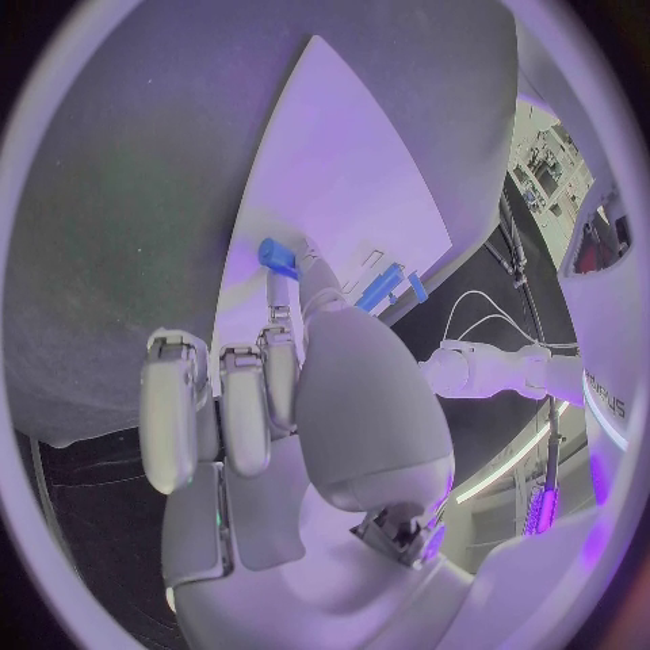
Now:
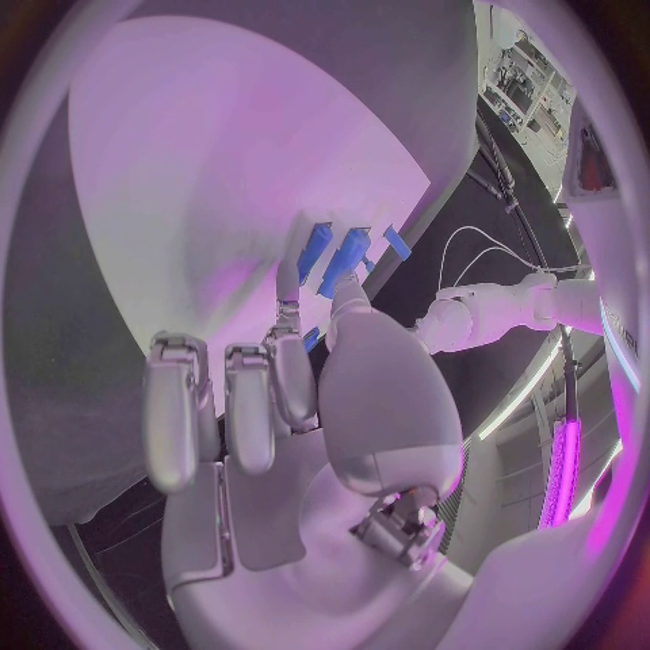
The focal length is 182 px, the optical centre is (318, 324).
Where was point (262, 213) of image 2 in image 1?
[346, 228]
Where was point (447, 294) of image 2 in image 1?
[450, 345]
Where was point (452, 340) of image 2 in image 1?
[448, 386]
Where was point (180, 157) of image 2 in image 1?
[327, 169]
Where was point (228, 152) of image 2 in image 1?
[349, 181]
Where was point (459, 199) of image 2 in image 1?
[474, 265]
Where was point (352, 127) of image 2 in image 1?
[413, 192]
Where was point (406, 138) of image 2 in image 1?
[443, 207]
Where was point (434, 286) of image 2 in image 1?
[439, 337]
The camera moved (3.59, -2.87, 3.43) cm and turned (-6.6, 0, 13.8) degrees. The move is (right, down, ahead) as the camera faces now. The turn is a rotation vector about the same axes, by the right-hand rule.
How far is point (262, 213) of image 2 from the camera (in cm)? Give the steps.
In image 1: (346, 228)
Lens distortion: too large to triangulate
Depth by eye ~ 8.9 cm
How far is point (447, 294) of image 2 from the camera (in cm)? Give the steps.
In image 1: (450, 345)
Lens distortion: too large to triangulate
Depth by eye ~ 34.9 cm
